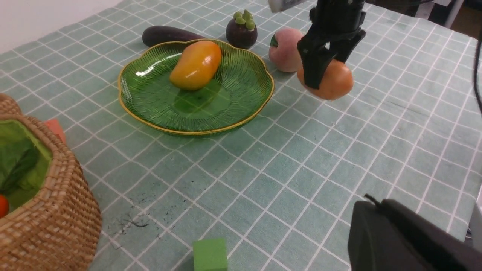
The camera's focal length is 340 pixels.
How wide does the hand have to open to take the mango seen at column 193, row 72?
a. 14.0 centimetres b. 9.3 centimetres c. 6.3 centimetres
c

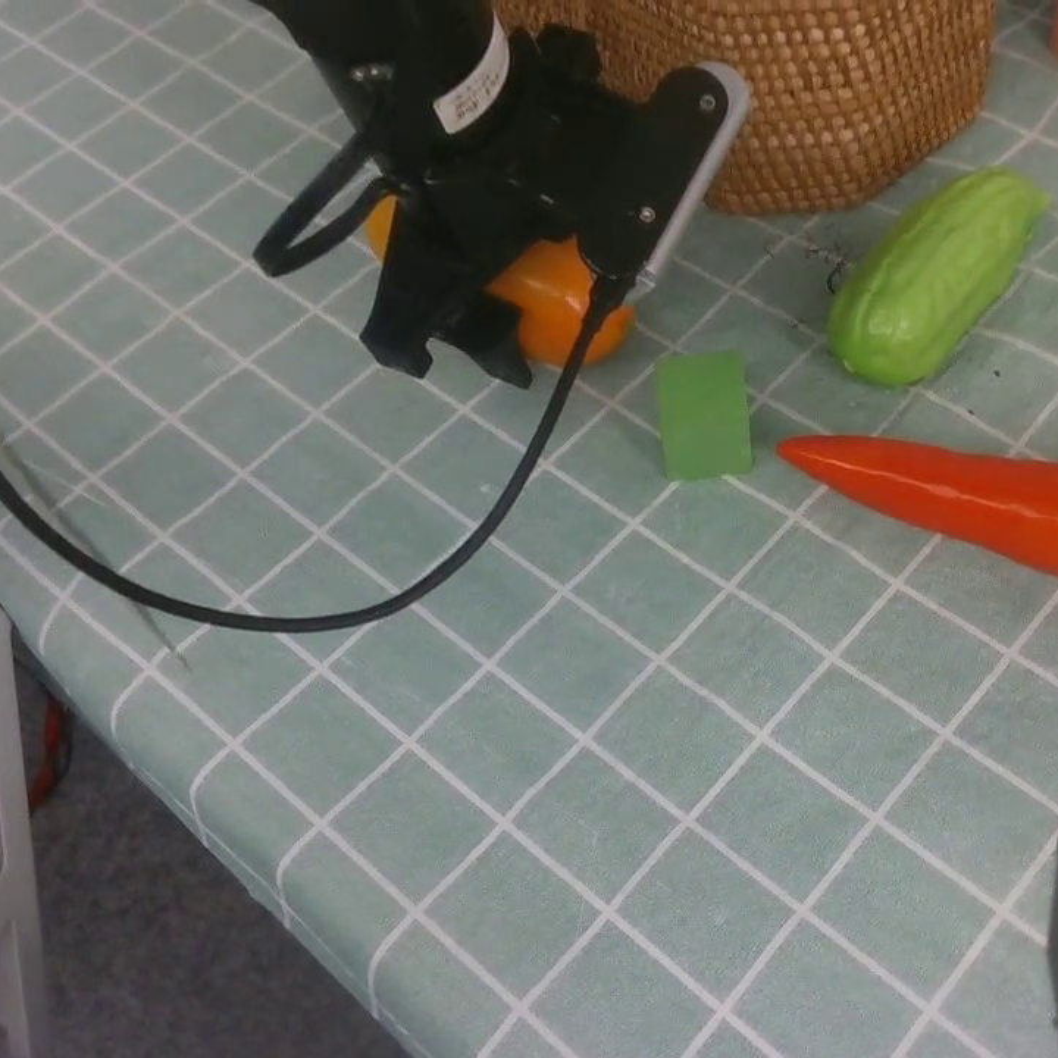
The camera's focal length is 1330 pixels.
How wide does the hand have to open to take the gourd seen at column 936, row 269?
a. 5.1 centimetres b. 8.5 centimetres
a

